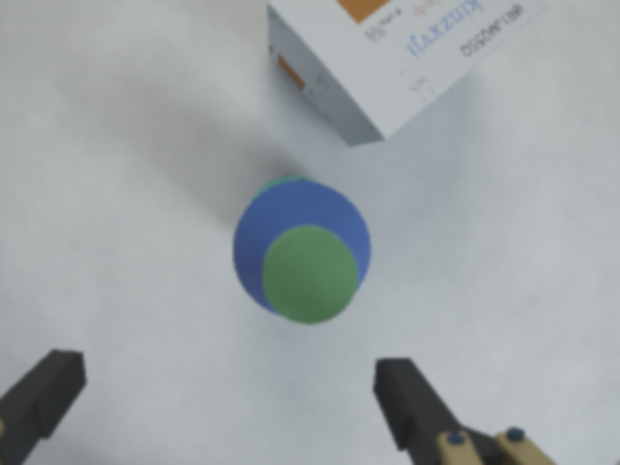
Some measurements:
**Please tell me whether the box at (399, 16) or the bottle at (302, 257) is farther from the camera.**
The box

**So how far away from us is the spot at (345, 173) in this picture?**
29.8cm

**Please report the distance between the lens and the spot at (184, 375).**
30.9cm

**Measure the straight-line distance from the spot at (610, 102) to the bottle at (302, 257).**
29.0cm

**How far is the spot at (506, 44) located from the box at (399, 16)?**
14.3cm

